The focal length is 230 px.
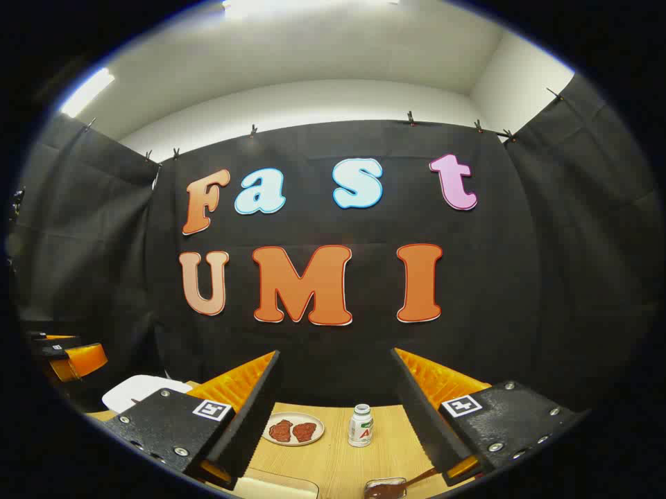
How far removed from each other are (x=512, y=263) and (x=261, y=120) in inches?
56.47

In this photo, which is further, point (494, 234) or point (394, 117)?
point (394, 117)

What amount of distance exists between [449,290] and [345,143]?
0.78m

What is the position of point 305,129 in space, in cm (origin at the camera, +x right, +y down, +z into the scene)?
(-12.6, -63.1, 88.3)

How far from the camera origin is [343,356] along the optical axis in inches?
28.08

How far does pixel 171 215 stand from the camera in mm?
854

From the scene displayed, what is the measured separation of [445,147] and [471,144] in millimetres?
168

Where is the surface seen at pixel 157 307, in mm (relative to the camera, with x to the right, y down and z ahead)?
(-816, 299, 763)

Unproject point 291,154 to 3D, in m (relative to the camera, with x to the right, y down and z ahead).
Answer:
(-0.179, -0.464, 0.862)

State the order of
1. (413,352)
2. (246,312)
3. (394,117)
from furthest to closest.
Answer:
(394,117)
(246,312)
(413,352)

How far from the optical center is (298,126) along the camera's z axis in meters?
0.89

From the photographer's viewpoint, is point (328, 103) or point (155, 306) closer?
point (155, 306)

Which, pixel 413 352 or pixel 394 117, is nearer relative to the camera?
pixel 413 352

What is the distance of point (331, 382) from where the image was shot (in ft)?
2.29

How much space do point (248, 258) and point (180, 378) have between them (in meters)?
0.83

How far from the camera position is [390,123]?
86.2 cm

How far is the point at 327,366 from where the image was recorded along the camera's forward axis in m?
0.71

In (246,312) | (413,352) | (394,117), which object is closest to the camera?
(413,352)

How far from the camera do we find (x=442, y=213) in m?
0.75

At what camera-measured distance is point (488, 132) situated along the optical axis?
804 mm

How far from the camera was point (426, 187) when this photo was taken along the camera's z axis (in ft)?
2.55

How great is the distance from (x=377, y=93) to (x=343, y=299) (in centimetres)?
127.3

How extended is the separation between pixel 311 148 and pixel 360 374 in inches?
40.89
